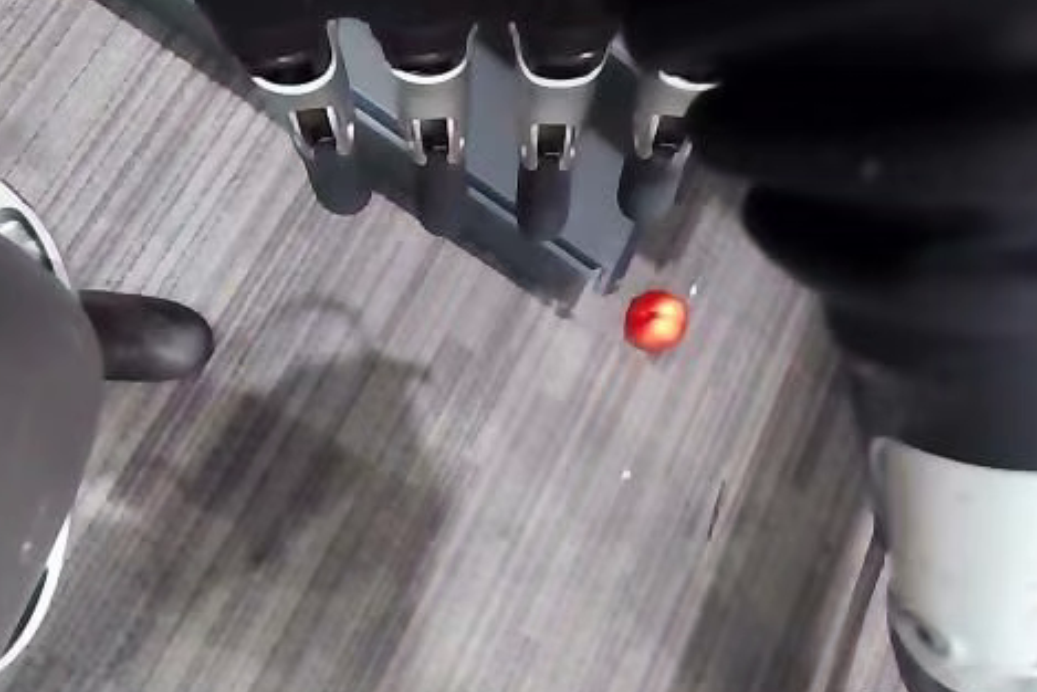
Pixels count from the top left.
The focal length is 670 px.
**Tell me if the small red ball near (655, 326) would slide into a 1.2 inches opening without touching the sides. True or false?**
false

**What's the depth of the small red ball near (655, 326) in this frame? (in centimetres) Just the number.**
67.1

